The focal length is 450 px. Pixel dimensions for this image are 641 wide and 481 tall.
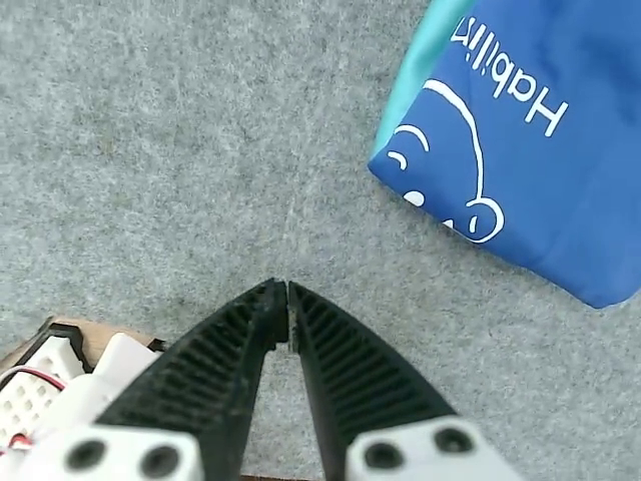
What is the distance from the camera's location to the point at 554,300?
297mm

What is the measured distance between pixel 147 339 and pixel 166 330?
0.012 m

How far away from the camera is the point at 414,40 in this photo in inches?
9.11

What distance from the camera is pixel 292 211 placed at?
0.252 m

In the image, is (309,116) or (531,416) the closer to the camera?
(309,116)

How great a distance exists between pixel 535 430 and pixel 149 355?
10.54 inches

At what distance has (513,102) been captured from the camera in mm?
226

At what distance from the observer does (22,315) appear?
0.245 m

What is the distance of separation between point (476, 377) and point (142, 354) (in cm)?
21.0

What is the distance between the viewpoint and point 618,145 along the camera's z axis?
0.772 feet

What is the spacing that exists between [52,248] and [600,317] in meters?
0.340

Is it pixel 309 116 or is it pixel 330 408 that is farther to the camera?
pixel 309 116

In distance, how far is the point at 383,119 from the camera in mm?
241

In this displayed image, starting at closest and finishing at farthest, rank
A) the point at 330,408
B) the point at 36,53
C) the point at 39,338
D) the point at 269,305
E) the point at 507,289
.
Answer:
the point at 330,408 < the point at 269,305 < the point at 36,53 < the point at 39,338 < the point at 507,289

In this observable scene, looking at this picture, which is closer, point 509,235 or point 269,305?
point 269,305

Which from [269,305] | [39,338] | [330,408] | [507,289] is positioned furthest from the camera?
[507,289]

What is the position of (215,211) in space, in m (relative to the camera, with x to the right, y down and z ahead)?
(-0.053, -0.012, 0.245)

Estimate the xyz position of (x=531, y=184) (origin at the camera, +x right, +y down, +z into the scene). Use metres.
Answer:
(0.111, -0.026, 0.235)

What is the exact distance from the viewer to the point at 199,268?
0.823ft

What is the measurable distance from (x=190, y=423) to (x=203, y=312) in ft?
0.586

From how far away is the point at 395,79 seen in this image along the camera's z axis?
0.243 meters

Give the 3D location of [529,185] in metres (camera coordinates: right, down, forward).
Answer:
(0.110, -0.025, 0.235)
